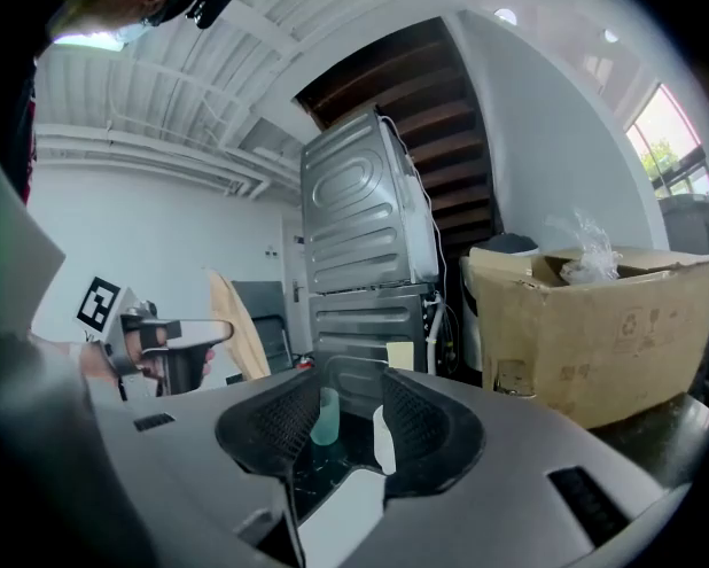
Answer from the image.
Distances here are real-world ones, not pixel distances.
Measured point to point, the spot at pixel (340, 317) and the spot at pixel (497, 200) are 2114 millimeters apart.
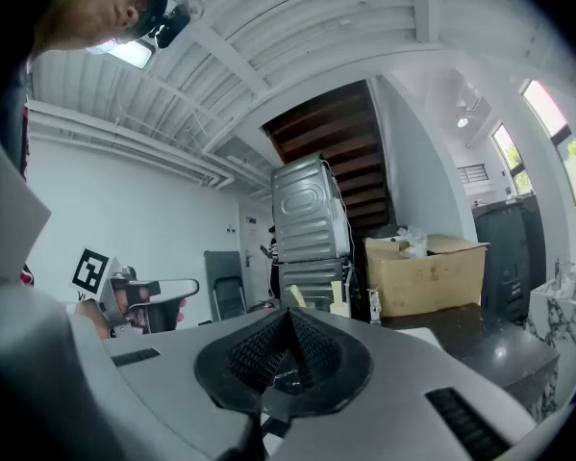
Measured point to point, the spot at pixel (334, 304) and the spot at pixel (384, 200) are 2133 millimeters apart.
